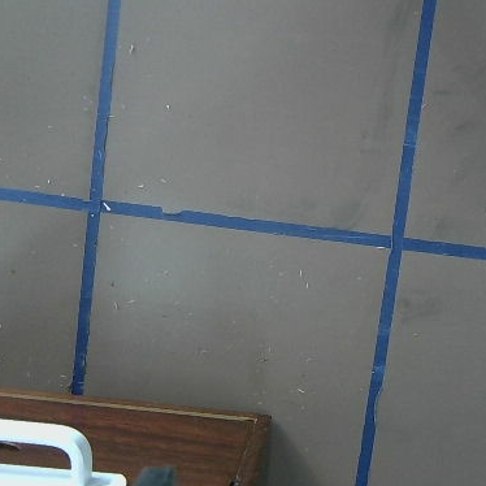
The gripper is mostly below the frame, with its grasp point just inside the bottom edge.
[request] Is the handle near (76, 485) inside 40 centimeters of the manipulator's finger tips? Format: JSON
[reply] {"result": true}
